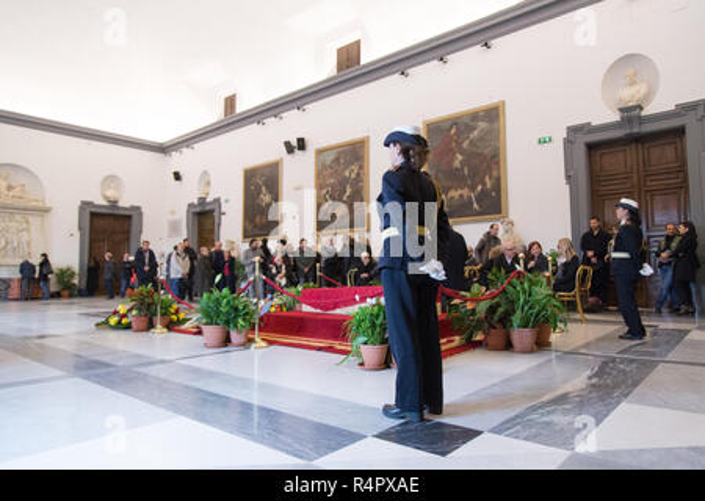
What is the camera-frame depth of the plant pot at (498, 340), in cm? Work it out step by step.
Edge pixels: (485, 339), (508, 339)
Actual size parallel to the image plane ≈ 25.5 cm
Size in pixels = 508 − 485 = 23 px
Focal length ≈ 450 px
Depth = focal length × actual size / size in pixels = 450 × 25.5 / 23 = 498.9 cm
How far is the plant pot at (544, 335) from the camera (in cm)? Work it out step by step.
Edge pixels: (545, 323), (543, 348)
Actual size parallel to the image plane ≈ 27.7 cm
Size in pixels = √((545 − 543)² + (348 − 323)²) = 25 px
Depth = focal length × actual size / size in pixels = 450 × 27.7 / 25 = 498.6 cm
